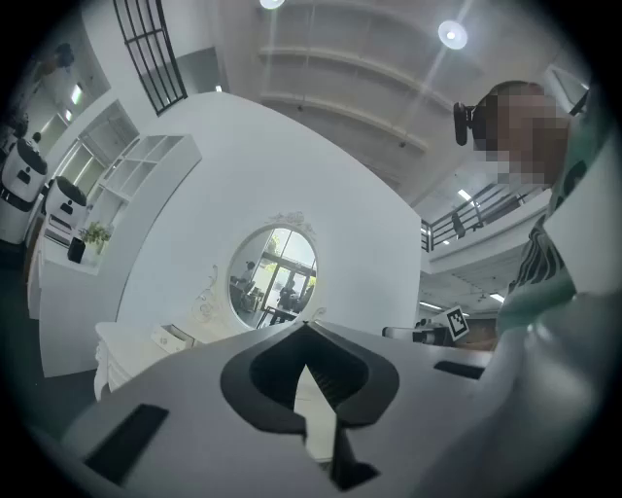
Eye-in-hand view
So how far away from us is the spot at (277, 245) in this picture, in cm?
79.3 cm
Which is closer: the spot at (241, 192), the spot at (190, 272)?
the spot at (190, 272)
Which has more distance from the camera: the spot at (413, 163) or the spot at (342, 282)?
the spot at (413, 163)
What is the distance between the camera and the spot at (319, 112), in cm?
341.0 cm
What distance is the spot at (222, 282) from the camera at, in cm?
65.6 cm
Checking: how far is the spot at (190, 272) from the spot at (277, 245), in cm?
50.3 cm
